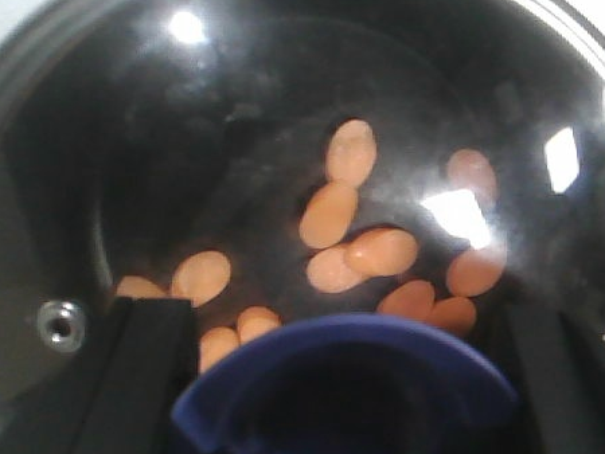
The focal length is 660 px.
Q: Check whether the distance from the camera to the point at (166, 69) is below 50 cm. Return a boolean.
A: True
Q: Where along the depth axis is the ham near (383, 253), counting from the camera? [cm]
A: It's 23.7 cm away.
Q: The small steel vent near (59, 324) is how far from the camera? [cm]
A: Around 19.4 cm.
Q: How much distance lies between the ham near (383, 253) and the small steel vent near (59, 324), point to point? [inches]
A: Looks like 4.3 in.
